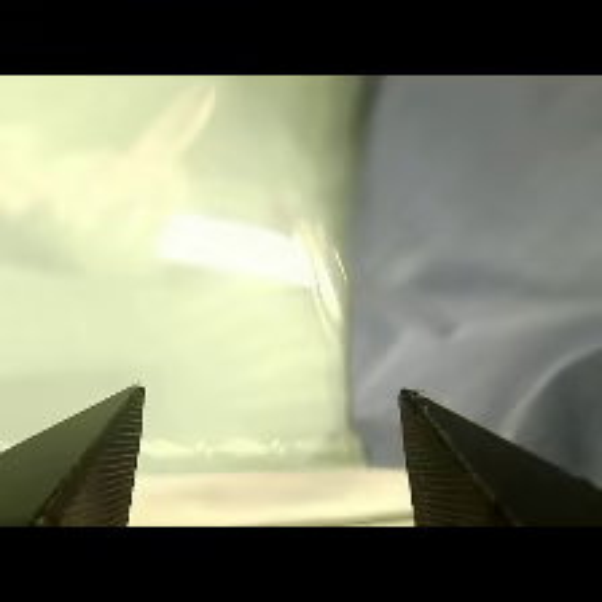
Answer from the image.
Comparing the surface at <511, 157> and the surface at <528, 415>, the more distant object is the surface at <528, 415>.
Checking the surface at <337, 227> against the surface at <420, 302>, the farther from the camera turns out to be the surface at <420, 302>.
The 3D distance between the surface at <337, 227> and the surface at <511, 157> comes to 2.3 in.
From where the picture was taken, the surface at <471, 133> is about 7.5 in away.
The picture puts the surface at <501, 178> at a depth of 8.1 in.
